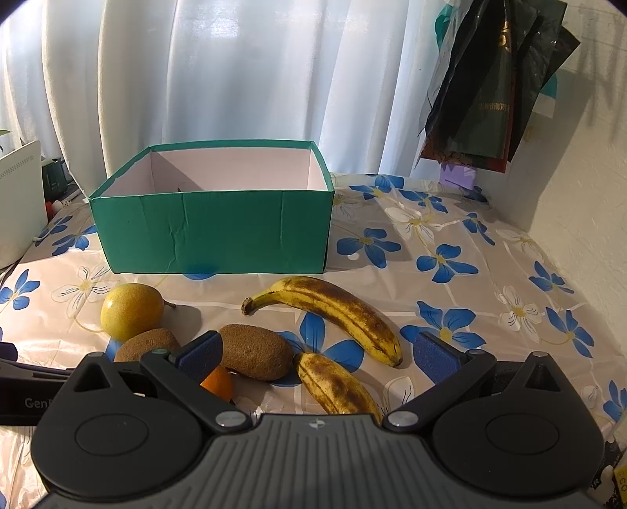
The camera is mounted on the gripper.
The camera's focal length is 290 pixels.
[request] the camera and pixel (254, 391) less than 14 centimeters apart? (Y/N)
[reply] N.
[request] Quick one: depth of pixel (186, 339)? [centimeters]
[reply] 26.1 centimeters.
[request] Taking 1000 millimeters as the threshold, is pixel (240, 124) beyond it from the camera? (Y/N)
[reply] N.
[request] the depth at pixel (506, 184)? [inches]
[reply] 22.0 inches.
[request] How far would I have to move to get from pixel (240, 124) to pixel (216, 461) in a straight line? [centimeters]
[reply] 62.3 centimeters.
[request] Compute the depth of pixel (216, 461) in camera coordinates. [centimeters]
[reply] 4.2 centimeters.
